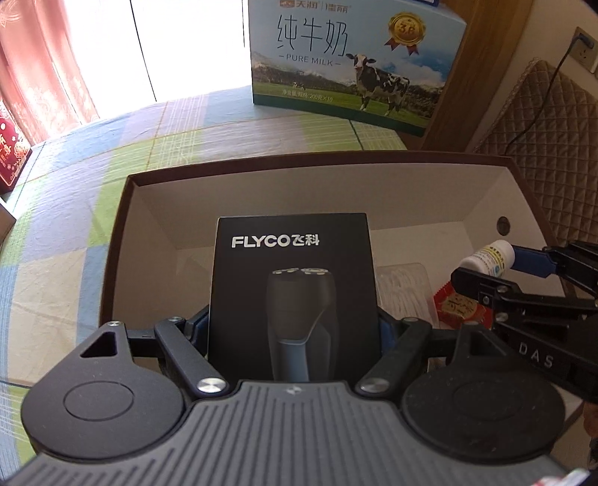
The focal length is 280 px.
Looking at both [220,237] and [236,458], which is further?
[220,237]

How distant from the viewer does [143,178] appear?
0.180m

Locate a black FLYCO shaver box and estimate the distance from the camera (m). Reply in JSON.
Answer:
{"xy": [290, 295], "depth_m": 0.118}

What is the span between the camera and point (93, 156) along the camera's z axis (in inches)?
13.57

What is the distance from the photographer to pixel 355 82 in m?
0.332

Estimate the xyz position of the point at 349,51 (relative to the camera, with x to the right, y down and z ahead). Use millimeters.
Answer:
(70, -239, 295)

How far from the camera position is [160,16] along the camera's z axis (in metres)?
0.898

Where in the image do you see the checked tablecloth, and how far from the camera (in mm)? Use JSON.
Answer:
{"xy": [75, 194], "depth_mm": 308}

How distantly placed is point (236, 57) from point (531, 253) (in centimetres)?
153.9

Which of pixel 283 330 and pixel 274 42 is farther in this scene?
pixel 274 42

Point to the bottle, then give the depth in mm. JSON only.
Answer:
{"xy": [490, 258], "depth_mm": 152}

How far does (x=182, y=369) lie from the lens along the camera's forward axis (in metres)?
0.066

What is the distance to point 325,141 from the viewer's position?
364mm

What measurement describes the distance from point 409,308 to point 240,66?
4.972ft

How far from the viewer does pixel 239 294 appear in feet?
0.394

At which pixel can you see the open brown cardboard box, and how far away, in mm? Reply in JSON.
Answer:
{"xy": [262, 178], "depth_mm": 196}

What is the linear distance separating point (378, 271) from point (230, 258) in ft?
0.517

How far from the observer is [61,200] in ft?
0.990

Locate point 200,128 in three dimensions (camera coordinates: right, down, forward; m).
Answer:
(-0.138, -0.162, 0.373)

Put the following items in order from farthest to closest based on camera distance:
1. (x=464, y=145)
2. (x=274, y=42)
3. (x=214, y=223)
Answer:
(x=464, y=145) → (x=274, y=42) → (x=214, y=223)

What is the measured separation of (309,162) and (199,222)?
0.111 metres
